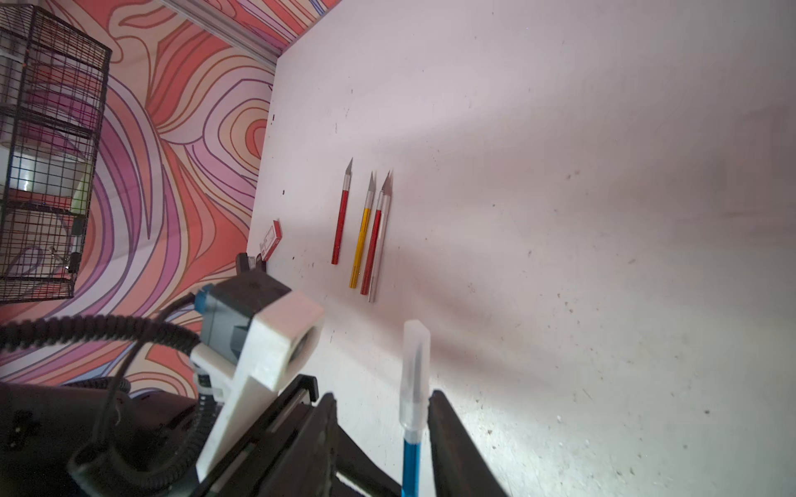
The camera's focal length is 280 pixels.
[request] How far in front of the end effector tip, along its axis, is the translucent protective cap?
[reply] About 2.1 cm
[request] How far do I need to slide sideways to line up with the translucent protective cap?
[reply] 1.1 cm to the right
